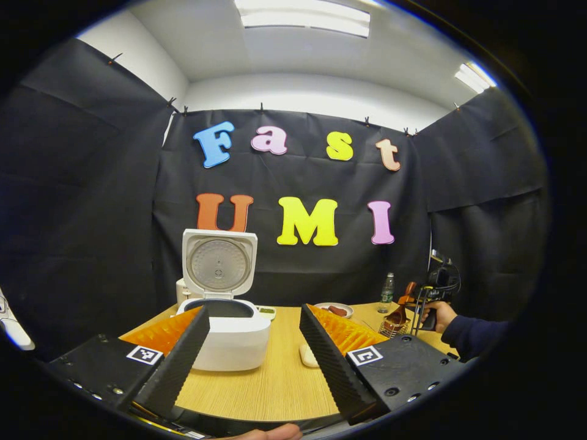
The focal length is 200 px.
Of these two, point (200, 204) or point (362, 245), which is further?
point (362, 245)

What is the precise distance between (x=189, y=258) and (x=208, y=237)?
9.5cm

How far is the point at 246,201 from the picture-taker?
1064 mm

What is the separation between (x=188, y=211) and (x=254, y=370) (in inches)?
37.20

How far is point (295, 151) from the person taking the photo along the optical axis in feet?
3.78

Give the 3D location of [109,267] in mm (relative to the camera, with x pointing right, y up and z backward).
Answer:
(-818, -246, -557)

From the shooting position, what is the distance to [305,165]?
1.16 meters

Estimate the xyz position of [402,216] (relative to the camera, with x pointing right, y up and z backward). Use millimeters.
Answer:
(758, 34, -1196)

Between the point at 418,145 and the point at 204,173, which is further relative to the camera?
the point at 418,145

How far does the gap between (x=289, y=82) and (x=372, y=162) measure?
4.667 feet

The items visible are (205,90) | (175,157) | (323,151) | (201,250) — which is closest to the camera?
(201,250)

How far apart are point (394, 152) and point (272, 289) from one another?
1369 millimetres

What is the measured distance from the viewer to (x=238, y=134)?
109.1 cm

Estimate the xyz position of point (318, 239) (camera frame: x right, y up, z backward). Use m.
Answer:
(0.143, -0.124, -1.103)

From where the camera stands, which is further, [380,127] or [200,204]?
[380,127]

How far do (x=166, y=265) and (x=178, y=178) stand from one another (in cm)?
59.2

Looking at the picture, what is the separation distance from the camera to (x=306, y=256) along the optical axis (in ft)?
3.52

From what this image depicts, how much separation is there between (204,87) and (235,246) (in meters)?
2.21

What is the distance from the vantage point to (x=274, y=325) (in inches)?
26.45

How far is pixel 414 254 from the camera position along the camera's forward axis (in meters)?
1.16

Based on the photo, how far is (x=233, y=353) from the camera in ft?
1.01

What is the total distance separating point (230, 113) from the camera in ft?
3.58

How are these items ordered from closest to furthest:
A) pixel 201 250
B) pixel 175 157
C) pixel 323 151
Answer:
pixel 201 250 → pixel 175 157 → pixel 323 151
